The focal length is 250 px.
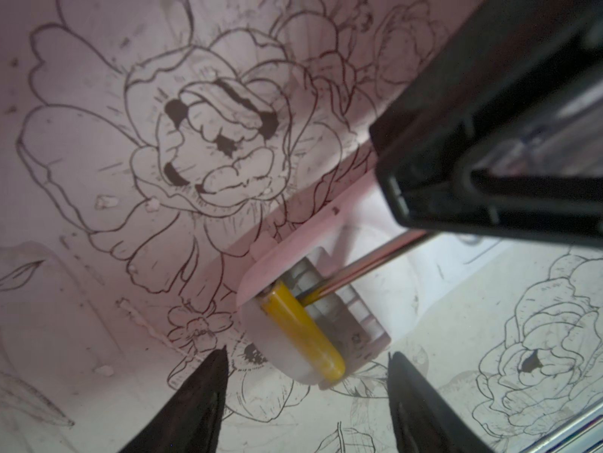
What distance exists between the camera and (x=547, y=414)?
0.17 meters

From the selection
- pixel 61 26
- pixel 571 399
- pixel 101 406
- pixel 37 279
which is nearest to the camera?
pixel 61 26

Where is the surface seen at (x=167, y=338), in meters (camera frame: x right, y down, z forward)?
(-0.055, 0.042, 0.106)

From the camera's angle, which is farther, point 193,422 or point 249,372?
point 249,372

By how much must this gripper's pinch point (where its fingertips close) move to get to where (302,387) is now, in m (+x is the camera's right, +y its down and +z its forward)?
(0.000, 0.024, 0.030)

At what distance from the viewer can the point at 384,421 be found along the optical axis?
5.61 inches

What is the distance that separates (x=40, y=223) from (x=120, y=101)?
0.05 metres

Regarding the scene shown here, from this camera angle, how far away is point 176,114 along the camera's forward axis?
8.1 centimetres

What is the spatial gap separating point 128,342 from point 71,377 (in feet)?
0.09

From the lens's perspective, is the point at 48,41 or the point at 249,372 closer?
the point at 48,41

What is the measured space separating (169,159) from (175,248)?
1.18 inches

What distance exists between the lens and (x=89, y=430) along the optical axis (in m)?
0.11

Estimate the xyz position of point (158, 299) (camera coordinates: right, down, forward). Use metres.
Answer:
(-0.055, 0.026, 0.100)

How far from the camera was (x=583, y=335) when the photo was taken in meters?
0.15

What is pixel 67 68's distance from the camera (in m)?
0.07

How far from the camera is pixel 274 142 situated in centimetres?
8.8

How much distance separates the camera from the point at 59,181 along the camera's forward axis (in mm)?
82

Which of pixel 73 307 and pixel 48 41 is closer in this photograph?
pixel 48 41

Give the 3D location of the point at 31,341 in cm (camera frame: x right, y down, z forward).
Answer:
(-10.1, 4.0, 9.7)

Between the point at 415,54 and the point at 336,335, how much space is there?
0.322 ft

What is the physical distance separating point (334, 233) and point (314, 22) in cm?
6.2

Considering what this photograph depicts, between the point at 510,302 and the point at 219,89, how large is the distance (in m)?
0.16

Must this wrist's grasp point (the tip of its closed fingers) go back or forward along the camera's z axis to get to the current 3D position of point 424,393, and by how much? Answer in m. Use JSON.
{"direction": "back", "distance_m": 0.023}

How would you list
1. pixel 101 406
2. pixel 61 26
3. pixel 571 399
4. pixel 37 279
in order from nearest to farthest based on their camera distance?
pixel 61 26 → pixel 37 279 → pixel 101 406 → pixel 571 399

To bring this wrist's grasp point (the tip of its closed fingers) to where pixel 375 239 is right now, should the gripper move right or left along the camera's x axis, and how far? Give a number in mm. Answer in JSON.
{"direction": "right", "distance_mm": 24}

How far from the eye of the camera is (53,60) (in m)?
0.07

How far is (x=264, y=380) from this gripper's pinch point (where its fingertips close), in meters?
0.04
